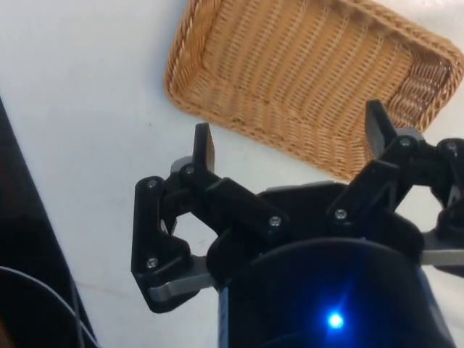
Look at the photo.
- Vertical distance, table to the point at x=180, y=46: 0.059 meters.
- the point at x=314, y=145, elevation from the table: 0.039 meters.
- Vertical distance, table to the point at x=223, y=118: 0.054 meters.
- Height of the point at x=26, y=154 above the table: 0.000 meters.
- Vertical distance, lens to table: 0.514 meters.
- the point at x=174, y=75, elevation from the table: 0.059 meters.
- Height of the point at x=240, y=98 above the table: 0.021 meters.
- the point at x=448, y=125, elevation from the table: 0.000 meters.
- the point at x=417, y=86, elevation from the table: 0.025 meters.
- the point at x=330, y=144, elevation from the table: 0.026 meters.
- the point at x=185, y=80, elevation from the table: 0.037 meters.
